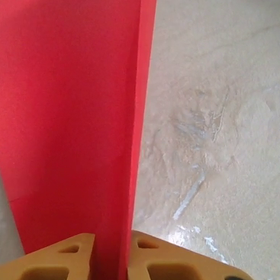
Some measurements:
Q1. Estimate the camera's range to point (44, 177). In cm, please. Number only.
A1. 8.9

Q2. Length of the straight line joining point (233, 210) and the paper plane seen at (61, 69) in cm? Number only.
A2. 9.3

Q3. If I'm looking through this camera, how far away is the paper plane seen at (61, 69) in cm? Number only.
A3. 9.8

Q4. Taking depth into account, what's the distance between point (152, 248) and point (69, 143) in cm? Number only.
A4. 4.0

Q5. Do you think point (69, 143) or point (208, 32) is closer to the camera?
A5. point (69, 143)

